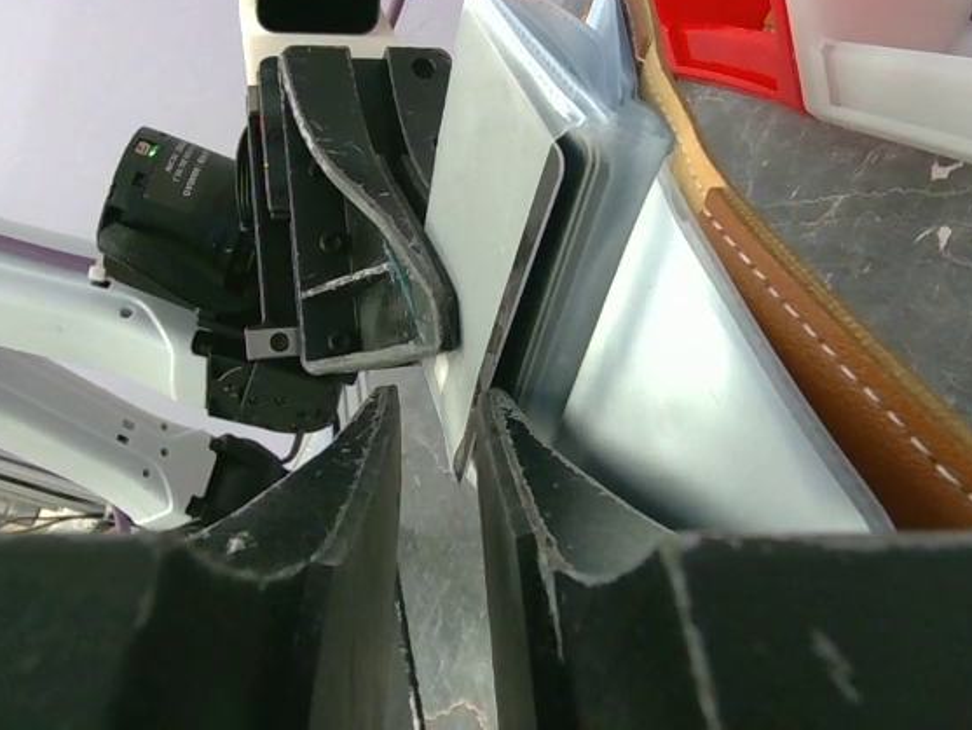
From the tips of the fingers, how far is it to the brown leather near (946, 486), in cm? 9.0
